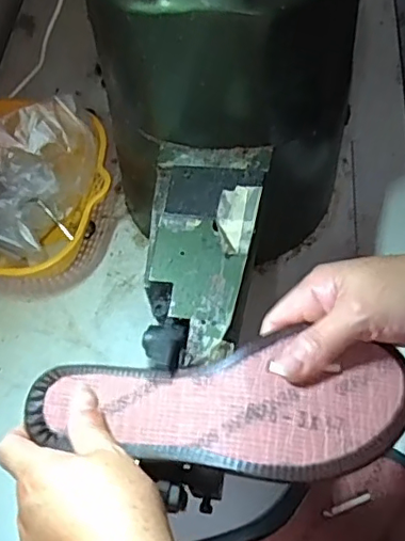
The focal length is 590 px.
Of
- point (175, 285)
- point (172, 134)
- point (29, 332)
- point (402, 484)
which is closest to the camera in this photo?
point (175, 285)

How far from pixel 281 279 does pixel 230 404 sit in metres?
0.270

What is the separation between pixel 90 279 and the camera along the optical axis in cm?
61.6

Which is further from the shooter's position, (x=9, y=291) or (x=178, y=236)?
(x=9, y=291)

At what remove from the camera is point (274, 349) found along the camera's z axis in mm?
362

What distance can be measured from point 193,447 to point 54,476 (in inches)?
3.05

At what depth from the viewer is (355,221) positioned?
0.628 metres

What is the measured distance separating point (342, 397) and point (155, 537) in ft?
0.425

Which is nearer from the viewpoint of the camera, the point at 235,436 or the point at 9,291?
the point at 235,436

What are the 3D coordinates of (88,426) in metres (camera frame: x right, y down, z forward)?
(-0.066, 0.090, 0.353)

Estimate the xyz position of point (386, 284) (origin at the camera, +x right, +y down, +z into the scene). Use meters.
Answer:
(0.103, 0.007, 0.339)

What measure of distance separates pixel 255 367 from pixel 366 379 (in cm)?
6.4

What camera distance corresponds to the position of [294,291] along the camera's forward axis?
37.1cm

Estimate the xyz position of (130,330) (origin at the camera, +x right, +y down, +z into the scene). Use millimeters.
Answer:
(-71, 58, 594)

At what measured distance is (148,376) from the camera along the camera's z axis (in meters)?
0.377

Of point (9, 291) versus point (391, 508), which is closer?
point (391, 508)

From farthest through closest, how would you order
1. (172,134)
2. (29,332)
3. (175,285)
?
1. (29,332)
2. (172,134)
3. (175,285)

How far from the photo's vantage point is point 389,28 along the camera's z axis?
0.709 metres

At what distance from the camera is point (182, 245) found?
0.418m

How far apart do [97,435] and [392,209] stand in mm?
418

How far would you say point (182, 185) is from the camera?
1.447 feet

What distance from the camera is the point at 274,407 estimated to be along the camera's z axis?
0.345 m
